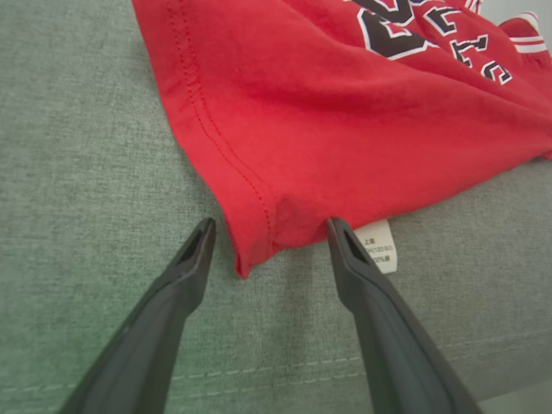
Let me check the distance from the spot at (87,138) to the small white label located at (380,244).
13.0 centimeters

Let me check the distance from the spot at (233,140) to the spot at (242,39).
4.4 centimeters

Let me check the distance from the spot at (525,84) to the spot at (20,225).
34.1 centimeters

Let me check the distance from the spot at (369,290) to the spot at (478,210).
12.3 centimeters

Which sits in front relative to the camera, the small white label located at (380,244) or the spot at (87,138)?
The spot at (87,138)

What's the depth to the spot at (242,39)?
11.8 centimeters

